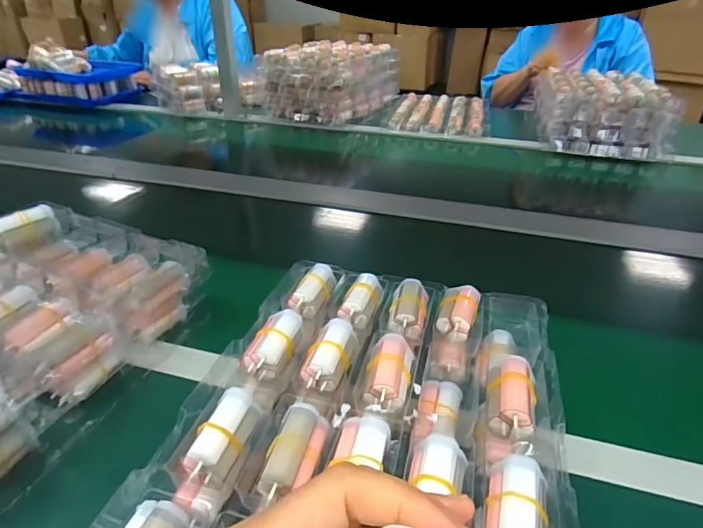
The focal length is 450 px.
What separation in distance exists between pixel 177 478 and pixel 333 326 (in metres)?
0.17

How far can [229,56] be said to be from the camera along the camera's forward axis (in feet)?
3.74

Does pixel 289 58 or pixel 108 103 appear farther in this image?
pixel 108 103

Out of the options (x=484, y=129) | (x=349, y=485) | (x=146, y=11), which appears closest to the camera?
(x=349, y=485)

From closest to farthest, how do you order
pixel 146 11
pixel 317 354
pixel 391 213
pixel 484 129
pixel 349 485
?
1. pixel 349 485
2. pixel 317 354
3. pixel 484 129
4. pixel 146 11
5. pixel 391 213

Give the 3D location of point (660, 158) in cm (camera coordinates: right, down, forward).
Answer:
(66.4, -22.7, 97.6)

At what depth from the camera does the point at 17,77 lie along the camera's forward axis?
4.200 ft

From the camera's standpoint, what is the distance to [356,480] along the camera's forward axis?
147 mm

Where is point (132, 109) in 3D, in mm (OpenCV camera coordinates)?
(-625, -439, 1296)

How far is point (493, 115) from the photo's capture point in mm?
1597

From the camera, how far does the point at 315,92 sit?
3.784ft

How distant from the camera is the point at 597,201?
1070mm

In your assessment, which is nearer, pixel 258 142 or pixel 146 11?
pixel 258 142

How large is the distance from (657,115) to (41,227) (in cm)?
112.3

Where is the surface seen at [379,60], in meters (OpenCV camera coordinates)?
(0.077, -0.561, 1.253)

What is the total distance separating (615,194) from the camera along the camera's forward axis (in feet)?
3.43

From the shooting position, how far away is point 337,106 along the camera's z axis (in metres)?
1.15

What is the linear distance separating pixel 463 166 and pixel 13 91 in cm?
128.3

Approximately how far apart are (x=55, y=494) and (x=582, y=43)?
159.7 centimetres

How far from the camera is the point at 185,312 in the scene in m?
0.50

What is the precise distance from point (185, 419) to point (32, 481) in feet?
0.42

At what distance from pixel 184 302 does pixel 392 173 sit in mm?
922

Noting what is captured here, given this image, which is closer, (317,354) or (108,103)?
(317,354)
